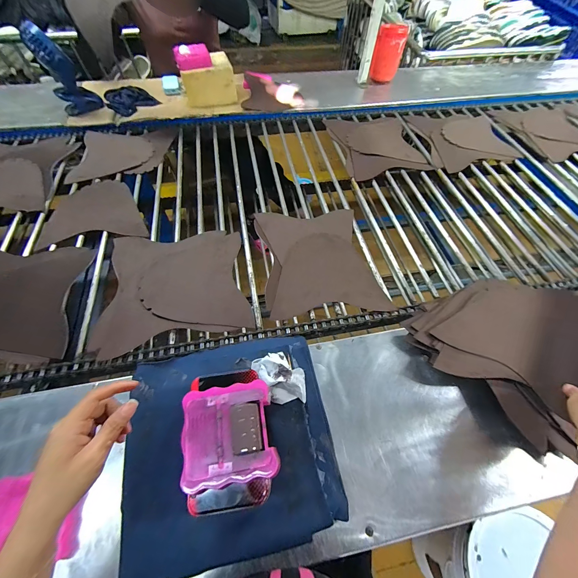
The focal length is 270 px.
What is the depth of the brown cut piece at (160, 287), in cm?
60.1
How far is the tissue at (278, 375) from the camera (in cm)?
46.3
